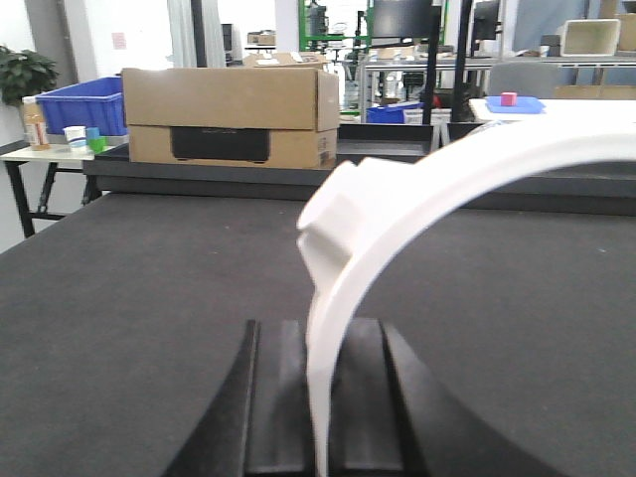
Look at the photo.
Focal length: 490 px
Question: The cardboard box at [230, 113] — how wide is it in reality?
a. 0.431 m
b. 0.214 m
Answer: b. 0.214 m

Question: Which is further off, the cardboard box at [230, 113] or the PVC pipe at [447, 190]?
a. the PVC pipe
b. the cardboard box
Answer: b. the cardboard box

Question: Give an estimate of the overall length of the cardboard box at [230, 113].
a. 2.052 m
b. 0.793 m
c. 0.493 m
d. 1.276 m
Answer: c. 0.493 m

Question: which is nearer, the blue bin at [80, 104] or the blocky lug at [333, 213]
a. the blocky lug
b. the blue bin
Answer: a. the blocky lug

